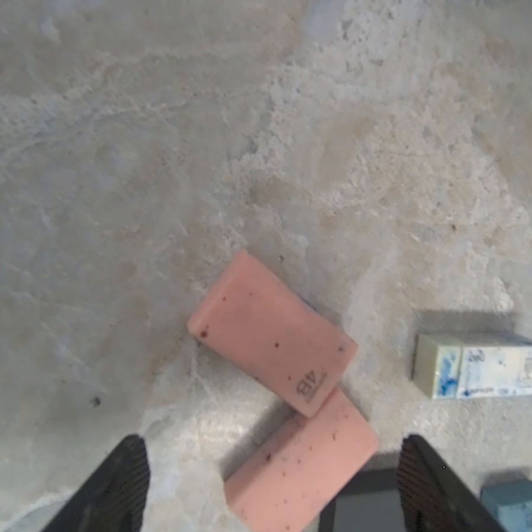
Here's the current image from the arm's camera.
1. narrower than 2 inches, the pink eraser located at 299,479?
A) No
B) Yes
B)
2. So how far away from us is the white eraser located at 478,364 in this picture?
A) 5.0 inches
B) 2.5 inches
A)
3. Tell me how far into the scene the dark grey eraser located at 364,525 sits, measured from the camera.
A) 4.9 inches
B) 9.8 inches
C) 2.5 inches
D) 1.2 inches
A)
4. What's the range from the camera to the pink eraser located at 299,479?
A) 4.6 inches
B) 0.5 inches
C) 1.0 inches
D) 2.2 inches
A)
